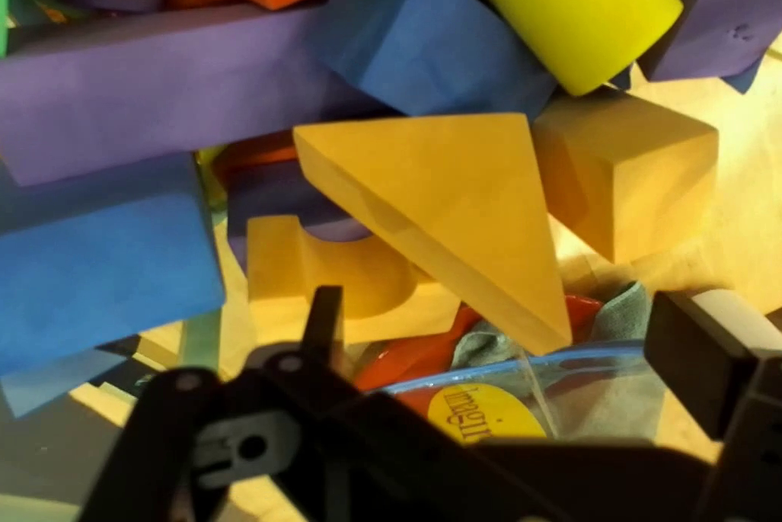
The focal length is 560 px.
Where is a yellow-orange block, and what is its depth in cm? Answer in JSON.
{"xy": [626, 153], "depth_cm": 16.4}
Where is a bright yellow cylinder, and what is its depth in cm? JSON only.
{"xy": [588, 17], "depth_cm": 15.2}
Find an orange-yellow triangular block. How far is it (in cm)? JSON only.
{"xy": [433, 176], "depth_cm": 16.4}
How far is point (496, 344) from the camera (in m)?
0.379
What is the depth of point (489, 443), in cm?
9.8
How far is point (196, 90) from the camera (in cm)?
17.6
